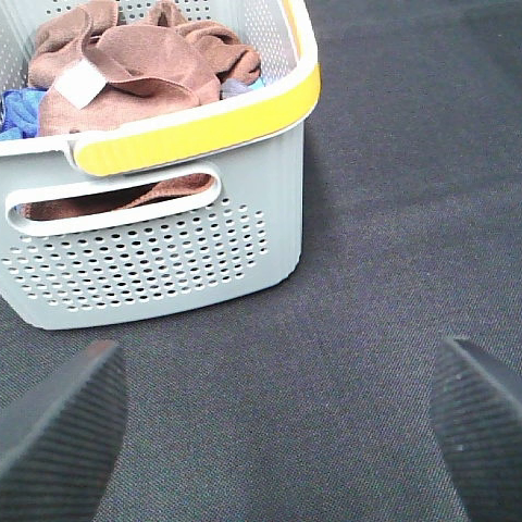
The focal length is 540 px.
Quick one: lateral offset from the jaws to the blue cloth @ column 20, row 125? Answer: 22.1 cm to the left
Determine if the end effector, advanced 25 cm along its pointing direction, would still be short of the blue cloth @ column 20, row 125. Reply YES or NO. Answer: YES
